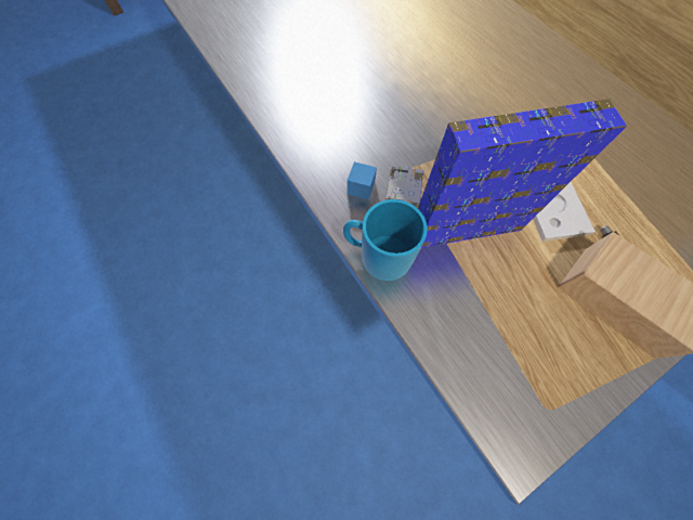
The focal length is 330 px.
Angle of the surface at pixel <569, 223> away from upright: 90°
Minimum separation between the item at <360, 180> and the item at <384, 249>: 66 mm
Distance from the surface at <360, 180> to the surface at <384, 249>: 114 mm
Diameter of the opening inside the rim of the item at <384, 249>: 72 mm
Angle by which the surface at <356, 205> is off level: 0°
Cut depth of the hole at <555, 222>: 6 mm
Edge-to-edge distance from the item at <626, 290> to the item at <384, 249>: 210 mm
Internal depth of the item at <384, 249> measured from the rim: 92 mm
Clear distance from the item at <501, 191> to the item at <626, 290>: 89 mm
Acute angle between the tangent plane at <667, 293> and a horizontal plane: 0°
